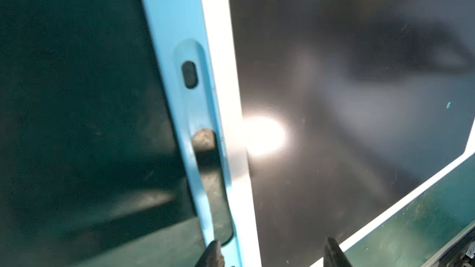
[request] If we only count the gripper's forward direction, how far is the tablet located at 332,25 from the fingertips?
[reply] about 4.6 centimeters
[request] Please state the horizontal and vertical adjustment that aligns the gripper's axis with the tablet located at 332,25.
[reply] right 2.5 centimeters and up 6.6 centimeters
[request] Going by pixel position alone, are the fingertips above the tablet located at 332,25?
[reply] no
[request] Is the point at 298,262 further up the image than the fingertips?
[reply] no
